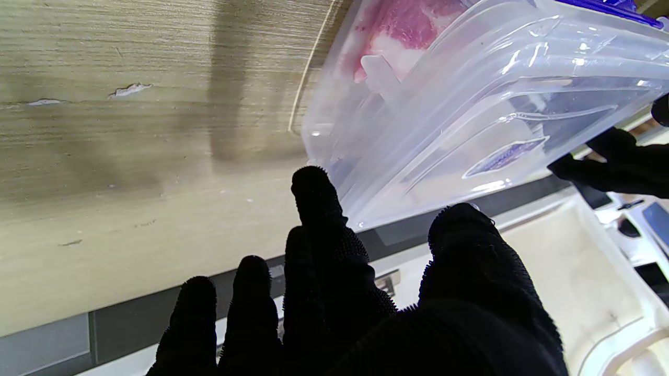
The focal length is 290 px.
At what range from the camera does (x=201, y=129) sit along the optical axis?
0.522ft

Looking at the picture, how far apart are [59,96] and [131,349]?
0.39 m

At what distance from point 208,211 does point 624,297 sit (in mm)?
1107

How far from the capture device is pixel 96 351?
366 millimetres

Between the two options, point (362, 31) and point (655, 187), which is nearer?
point (362, 31)

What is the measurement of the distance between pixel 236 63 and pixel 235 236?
0.788ft

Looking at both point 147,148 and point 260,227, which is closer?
point 147,148

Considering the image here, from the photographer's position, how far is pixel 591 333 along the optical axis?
2.265 feet

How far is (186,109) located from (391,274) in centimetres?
51.8

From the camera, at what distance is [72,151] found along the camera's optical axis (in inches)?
5.47

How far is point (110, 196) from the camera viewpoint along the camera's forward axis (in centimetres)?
17.9

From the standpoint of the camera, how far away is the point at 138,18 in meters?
0.10

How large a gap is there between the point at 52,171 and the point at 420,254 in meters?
0.61

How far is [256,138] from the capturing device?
0.18 meters

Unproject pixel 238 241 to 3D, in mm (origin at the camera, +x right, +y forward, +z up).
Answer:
(-106, 348, -63)

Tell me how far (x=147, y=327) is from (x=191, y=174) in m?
0.32

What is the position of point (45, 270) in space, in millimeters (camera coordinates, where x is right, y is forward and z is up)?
(-231, 232, -67)

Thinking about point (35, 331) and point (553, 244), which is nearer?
point (35, 331)

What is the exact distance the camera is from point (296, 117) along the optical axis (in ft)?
0.60

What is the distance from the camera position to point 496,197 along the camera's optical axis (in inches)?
28.76

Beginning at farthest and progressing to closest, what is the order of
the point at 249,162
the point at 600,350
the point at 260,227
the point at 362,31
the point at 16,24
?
the point at 600,350, the point at 260,227, the point at 249,162, the point at 362,31, the point at 16,24

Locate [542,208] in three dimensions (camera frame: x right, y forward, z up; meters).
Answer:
(0.588, 0.764, -0.050)

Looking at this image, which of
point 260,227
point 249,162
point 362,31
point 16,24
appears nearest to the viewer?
point 16,24
